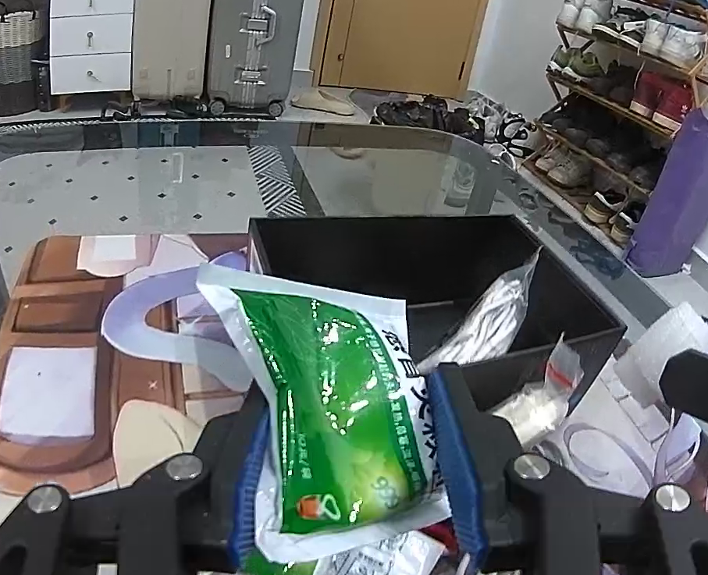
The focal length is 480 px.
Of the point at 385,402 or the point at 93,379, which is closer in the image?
the point at 385,402

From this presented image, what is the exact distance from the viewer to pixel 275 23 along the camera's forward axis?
146.3cm

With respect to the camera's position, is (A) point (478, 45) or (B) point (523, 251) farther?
(A) point (478, 45)

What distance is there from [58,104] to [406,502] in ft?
6.17

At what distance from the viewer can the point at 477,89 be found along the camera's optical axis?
2.31m

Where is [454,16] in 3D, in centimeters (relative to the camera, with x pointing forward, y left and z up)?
(204.7, -49.5, 131.9)

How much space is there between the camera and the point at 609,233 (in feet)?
4.57

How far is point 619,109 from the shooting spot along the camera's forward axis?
4.132 ft

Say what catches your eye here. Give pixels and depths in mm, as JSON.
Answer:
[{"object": "green-and-white pouch", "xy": [340, 405], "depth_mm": 101}, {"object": "printed cartoon mat", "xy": [51, 405], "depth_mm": 189}, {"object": "black open box", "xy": [571, 321], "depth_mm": 232}, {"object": "suitcases", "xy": [215, 23], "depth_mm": 1402}]

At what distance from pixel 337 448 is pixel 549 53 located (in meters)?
2.17

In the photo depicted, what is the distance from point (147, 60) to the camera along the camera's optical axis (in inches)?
55.82

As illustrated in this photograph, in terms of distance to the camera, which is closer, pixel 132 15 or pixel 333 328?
pixel 333 328

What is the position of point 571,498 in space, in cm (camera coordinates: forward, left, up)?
(6.7, -3.5, -3.5)

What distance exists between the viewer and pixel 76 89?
4.594ft

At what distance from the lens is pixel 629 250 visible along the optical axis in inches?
50.05

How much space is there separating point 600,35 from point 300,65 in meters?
1.31

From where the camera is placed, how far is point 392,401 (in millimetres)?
105

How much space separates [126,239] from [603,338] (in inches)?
11.58
